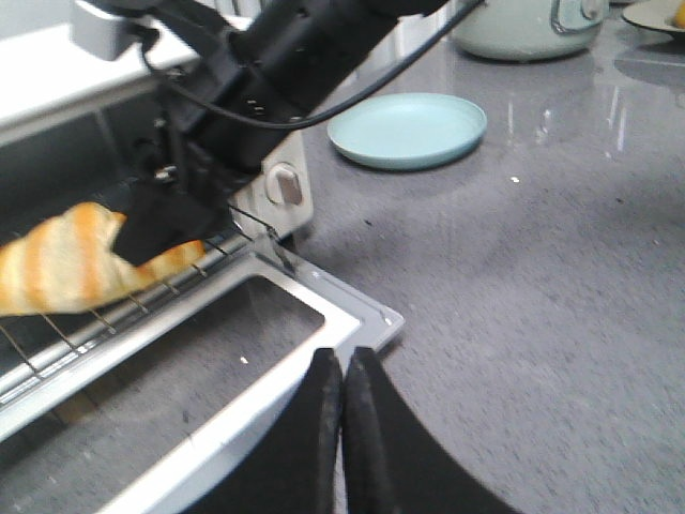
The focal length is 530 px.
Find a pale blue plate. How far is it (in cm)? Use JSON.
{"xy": [410, 131], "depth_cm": 66.9}
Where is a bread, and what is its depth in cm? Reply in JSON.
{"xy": [62, 268], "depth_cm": 32.3}
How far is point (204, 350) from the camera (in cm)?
40.8
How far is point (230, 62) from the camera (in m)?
0.26
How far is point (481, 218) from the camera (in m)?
0.50
